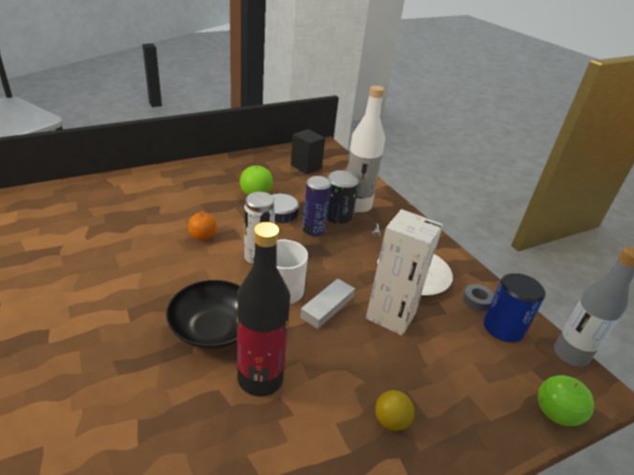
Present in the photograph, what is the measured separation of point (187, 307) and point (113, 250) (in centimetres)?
25.8

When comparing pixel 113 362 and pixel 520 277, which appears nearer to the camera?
pixel 113 362

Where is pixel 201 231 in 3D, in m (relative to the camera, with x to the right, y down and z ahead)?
(-0.251, -0.013, 1.031)

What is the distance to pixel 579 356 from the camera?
87.3cm

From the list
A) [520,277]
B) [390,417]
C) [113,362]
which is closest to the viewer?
[390,417]

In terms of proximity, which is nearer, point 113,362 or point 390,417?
point 390,417

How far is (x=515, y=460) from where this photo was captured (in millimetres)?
728

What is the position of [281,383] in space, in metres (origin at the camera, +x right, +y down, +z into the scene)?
(-0.058, 0.236, 0.780)

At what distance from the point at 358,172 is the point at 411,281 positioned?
40.3 centimetres

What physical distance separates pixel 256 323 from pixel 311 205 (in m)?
0.45

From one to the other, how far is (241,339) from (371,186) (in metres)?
0.60

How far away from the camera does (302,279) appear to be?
91.9 cm

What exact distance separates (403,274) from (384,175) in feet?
6.68

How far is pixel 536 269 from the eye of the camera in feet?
7.35

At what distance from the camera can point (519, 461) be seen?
72.8 centimetres

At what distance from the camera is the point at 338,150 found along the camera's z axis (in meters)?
1.48

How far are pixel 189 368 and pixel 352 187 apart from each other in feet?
1.78

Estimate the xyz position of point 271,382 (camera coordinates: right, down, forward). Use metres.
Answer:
(-0.072, 0.225, 0.748)

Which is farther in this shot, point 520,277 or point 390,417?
point 520,277

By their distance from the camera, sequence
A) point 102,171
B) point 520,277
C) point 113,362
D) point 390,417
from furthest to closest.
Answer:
point 102,171, point 520,277, point 113,362, point 390,417

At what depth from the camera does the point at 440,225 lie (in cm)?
81.6

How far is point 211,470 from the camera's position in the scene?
0.66 m

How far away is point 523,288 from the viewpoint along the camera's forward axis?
86.9 centimetres
